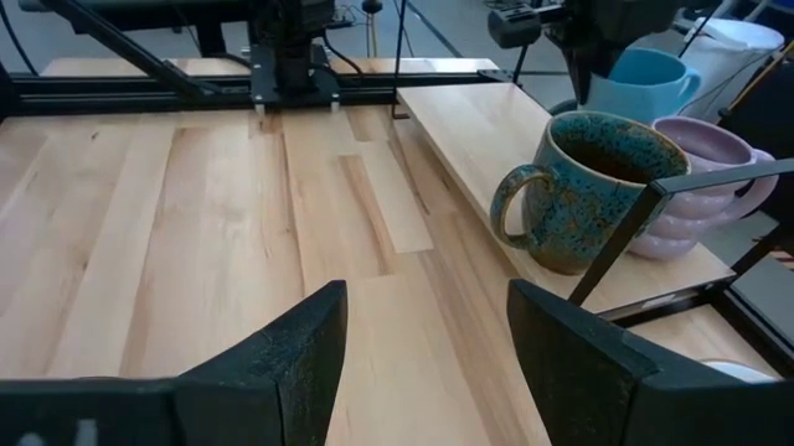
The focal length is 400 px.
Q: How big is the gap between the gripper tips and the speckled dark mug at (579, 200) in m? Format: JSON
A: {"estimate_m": 0.209}
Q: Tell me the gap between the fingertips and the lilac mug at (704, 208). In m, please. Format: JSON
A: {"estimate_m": 0.322}
